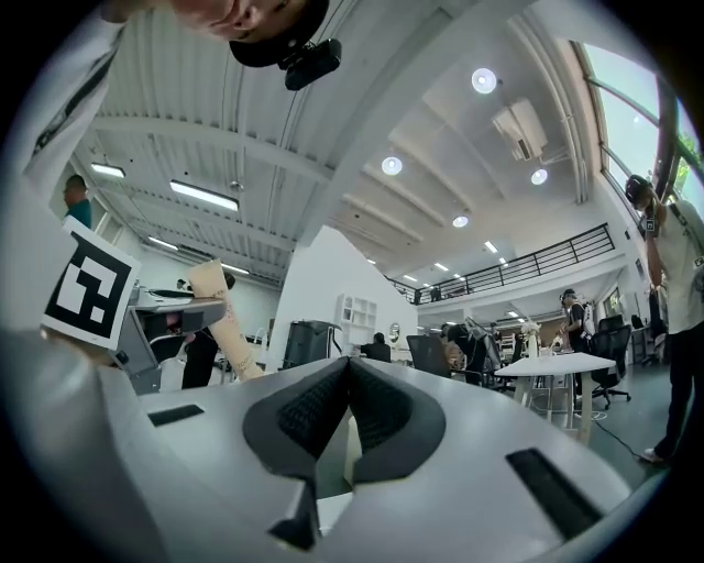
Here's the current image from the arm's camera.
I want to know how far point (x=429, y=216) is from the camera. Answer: Point (x=429, y=216) appears at a camera distance of 243.9 in.
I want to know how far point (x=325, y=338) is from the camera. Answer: Point (x=325, y=338) appears at a camera distance of 88.0 in.
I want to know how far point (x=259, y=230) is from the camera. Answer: Point (x=259, y=230) appears at a camera distance of 119.3 in.
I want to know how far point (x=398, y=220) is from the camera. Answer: Point (x=398, y=220) appears at a camera distance of 265.0 in.
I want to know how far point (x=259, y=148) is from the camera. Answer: Point (x=259, y=148) appears at a camera distance of 52.9 in.
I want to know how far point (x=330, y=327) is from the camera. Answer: Point (x=330, y=327) appears at a camera distance of 92.2 in.
